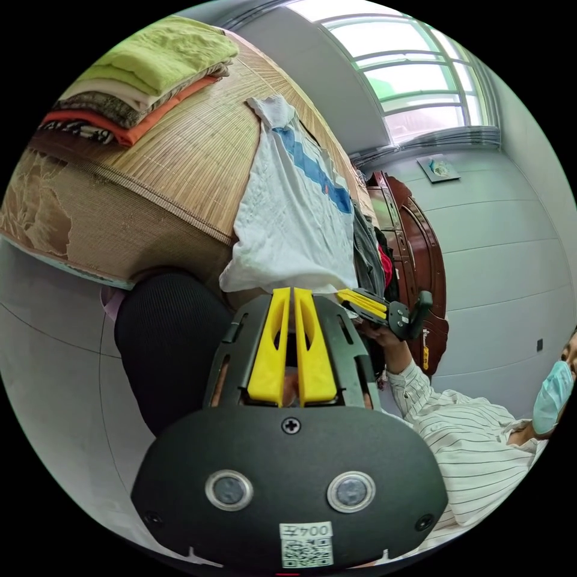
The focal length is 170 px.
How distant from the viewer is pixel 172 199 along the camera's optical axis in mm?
191

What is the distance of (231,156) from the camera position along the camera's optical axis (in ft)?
0.966

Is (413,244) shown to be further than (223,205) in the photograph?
Yes

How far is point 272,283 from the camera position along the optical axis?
321mm

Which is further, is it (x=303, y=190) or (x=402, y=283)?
(x=402, y=283)

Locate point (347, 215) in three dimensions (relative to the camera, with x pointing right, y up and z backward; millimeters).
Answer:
(351, 484, -945)

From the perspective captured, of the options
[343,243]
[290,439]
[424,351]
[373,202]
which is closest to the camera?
[290,439]

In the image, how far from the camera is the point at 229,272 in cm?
25.4

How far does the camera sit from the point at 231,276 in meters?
0.258

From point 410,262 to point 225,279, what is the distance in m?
2.176

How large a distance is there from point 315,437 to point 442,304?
2335mm

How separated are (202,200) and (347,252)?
805mm

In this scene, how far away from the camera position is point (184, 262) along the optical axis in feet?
0.879

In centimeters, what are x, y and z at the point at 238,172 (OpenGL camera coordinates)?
(-11.8, 27.1, -30.9)

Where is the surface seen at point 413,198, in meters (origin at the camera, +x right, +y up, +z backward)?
(1.997, 1.545, -2.050)

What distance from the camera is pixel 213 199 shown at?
253 millimetres

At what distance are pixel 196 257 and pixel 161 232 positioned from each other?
7.8 cm

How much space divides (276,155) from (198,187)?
1.111 ft

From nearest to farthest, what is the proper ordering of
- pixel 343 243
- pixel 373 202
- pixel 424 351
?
1. pixel 343 243
2. pixel 424 351
3. pixel 373 202

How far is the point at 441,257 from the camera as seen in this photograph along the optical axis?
1627 millimetres

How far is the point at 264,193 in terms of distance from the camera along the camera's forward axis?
14.48 inches

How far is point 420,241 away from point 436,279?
56.1 centimetres

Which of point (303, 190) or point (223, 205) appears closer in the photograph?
point (223, 205)
